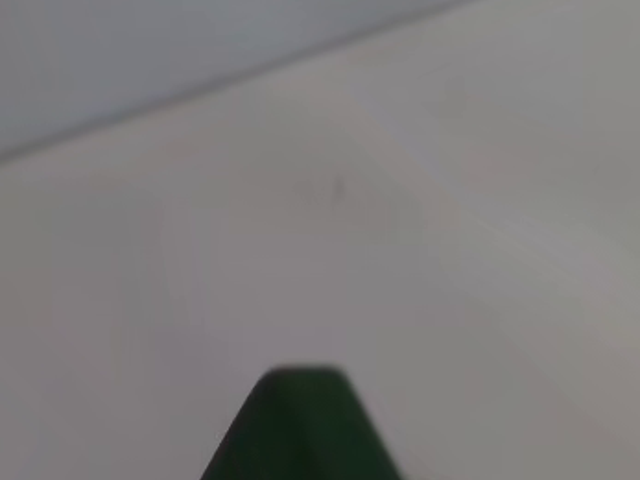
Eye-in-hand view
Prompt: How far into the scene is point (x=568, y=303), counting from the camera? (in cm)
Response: 37.9 centimeters

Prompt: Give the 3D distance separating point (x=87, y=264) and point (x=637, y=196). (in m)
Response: 0.208 meters

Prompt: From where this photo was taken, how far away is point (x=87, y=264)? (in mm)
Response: 348 millimeters

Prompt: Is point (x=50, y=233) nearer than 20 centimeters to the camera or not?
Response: No

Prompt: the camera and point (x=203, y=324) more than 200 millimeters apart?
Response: Yes

